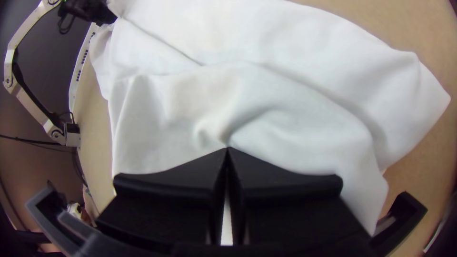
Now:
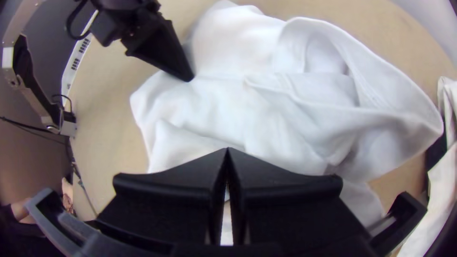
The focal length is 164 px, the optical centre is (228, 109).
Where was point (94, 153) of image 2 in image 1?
[93, 161]
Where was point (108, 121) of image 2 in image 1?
[100, 128]
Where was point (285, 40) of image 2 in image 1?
out of view
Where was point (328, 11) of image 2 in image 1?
out of view
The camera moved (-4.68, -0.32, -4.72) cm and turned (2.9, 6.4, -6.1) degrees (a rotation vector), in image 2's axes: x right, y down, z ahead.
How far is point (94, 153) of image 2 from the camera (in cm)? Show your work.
Match in image 1: (93, 161)
Lens distortion: too large to triangulate
Depth by eye ≈ 28.4 cm
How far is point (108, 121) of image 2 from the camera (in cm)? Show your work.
Match in image 1: (100, 128)
Lens distortion: too large to triangulate
Depth by eye ≈ 27.4 cm
